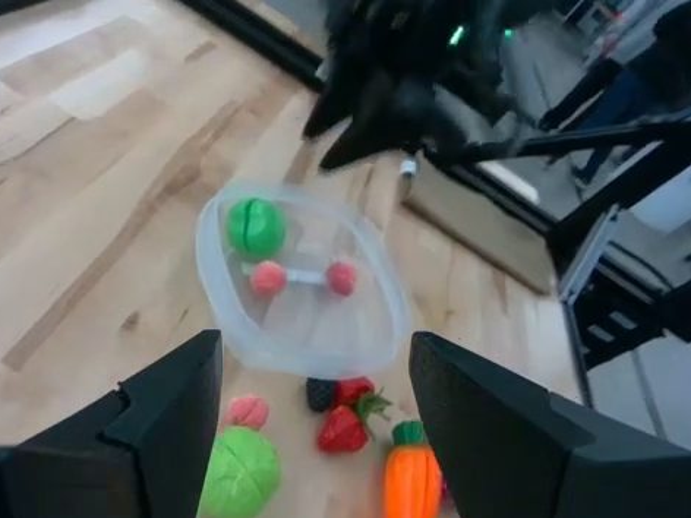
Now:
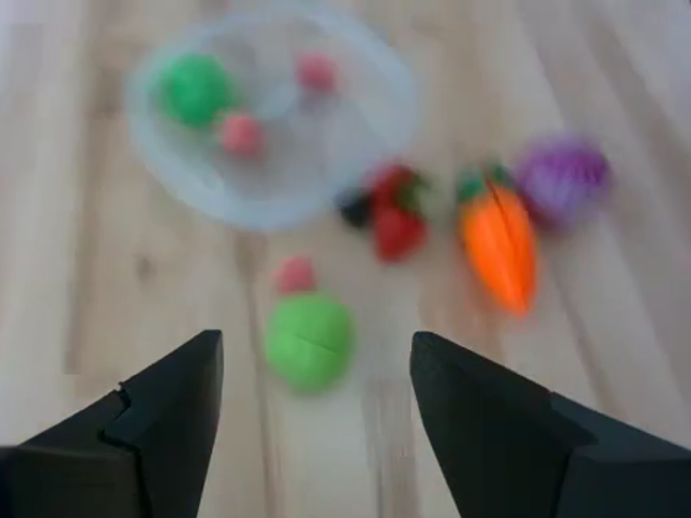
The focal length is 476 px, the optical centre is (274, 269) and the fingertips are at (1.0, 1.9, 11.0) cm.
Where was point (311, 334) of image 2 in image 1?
[249, 464]
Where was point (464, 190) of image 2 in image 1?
[403, 433]
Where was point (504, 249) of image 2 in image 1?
[416, 498]
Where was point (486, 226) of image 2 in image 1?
[410, 470]
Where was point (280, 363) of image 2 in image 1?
[211, 482]
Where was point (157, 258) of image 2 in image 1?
[147, 323]
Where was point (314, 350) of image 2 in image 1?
[243, 482]
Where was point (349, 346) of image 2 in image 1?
[269, 495]
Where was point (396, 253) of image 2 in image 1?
[330, 447]
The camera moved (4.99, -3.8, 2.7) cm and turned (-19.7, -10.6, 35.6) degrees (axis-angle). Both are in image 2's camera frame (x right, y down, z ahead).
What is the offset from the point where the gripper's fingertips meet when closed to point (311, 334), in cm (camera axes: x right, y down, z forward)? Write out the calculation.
In image 1: (249, 464)
Lens distortion: small
With the camera's turn undone = (249, 464) rotated by (19.7, 10.6, -35.6) degrees = (396, 256)
Shift in x = 396 − 311 = 85 px
Pixels from centre = 396 − 274 = 122 px
Depth = (focal length × move right − pixels from centre × move ahead) / shift = (476 × 4.99 − 122 × 2.7) / 85 = (2375.24 − 329.4) / 85 = 2045.84 / 85 = 24.1 cm
Right of the camera = (x − centre x) × depth / focal length = (311 − 274) × 24.1 / 476 = 1.9 cm
Down from the camera = (y − centre y) × depth / focal length = (334 − 269) × 24.1 / 476 = 3.3 cm
Offset = (right, down, depth) − fingertips = (1.9, 3.3, 24.1) − (1.0, 1.9, 11.0) = (0.9, 1.4, 13.1) cm
If I closed now, would that point be between the fingertips? no
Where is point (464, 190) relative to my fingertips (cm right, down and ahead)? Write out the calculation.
In image 1: (403, 433)
Lens distortion: small
With the camera's turn undone = (403, 433) rotated by (19.7, 10.6, -35.6) degrees = (521, 141)
Shift in x = 521 − 464 = 57 px
Pixels from centre = 521 − 274 = 247 px
Depth = (focal length × move right − pixels from centre × move ahead) / shift = (476 × 4.99 − 247 × 2.7) / 57 = (2375.24 − 666.9) / 57 = 1708.34 / 57 = 30.0 cm
Right of the camera = (x − centre x) × depth / focal length = (464 − 274) × 30.0 / 476 = 12.0 cm
Down from the camera = (y − centre y) × depth / focal length = (190 − 269) × 30.0 / 476 = -5.0 cm
Offset = (right, down, depth) − fingertips = (12.0, -5.0, 30.0) − (1.0, 1.9, 11.0) = (11.0, -6.9, 19.0) cm
If I closed now, would that point be between the fingertips? no
